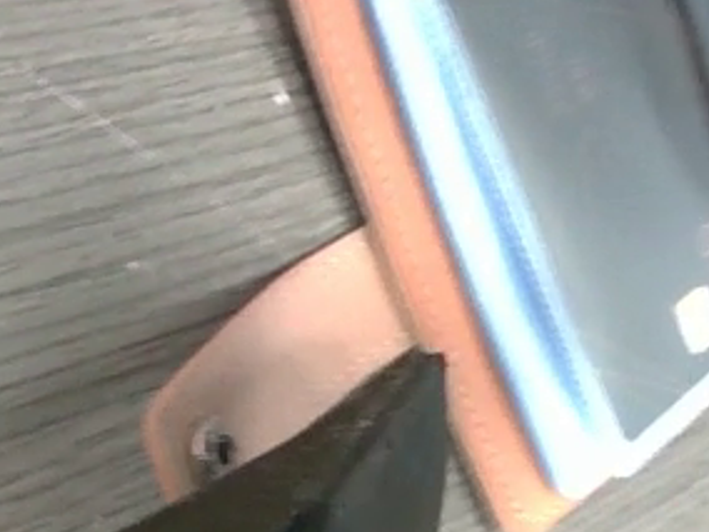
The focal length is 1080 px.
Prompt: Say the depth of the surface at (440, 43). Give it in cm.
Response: The depth is 16.9 centimeters.

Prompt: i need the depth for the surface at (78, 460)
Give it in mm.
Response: About 159 millimeters from the camera.

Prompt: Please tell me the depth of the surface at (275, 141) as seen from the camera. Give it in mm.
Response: Around 169 millimeters.

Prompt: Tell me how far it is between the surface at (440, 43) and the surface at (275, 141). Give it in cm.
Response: roughly 2.9 centimeters

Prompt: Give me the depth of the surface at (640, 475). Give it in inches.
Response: Roughly 8.0 inches.

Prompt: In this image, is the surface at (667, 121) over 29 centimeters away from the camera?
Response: No

